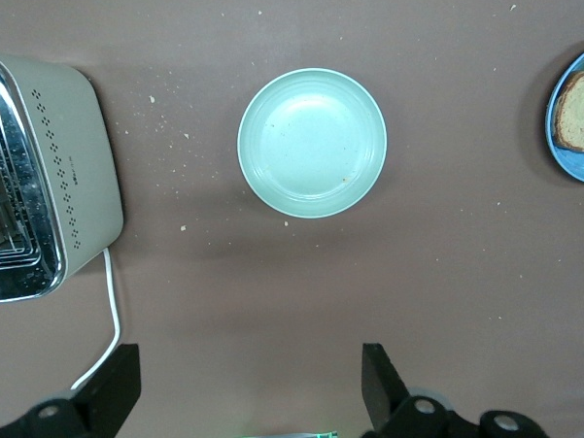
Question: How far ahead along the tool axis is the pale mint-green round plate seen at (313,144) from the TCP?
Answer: 0.367 m

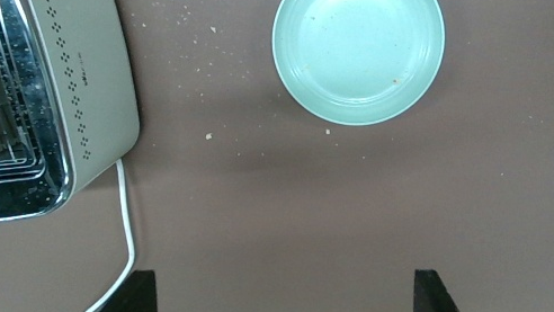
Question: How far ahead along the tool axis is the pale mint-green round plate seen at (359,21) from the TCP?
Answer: 0.365 m

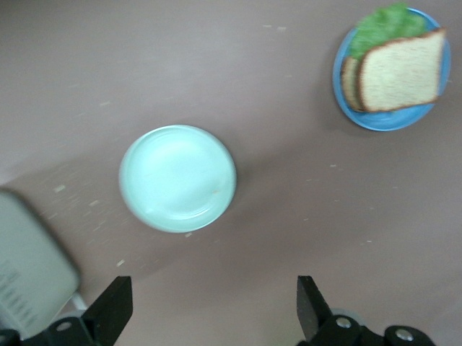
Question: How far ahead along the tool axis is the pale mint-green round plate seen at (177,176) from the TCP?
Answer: 0.357 m

